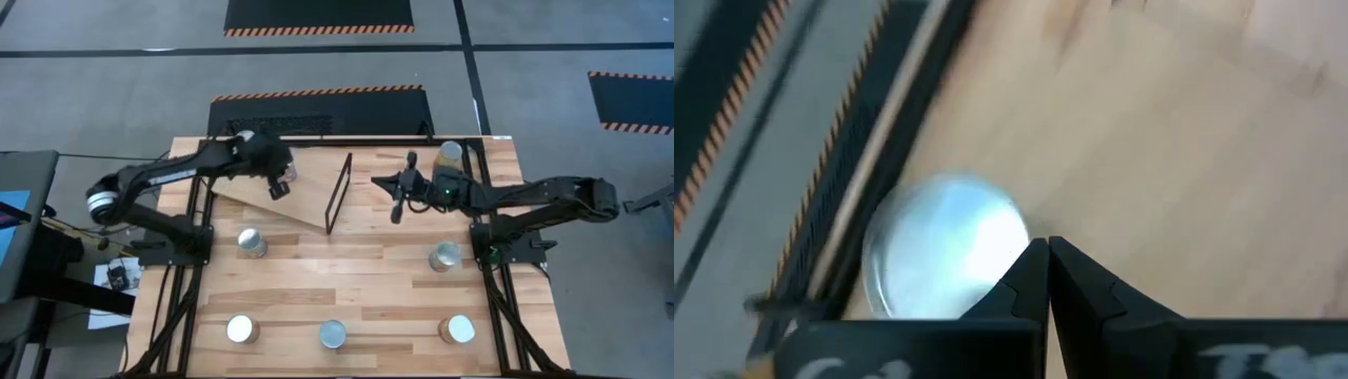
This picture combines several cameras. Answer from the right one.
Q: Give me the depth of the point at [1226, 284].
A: approx. 18.3cm
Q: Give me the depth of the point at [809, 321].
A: approx. 26.7cm
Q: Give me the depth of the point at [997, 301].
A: approx. 6.4cm
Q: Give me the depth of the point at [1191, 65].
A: approx. 21.1cm
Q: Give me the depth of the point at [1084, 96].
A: approx. 22.7cm
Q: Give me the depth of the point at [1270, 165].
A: approx. 18.9cm
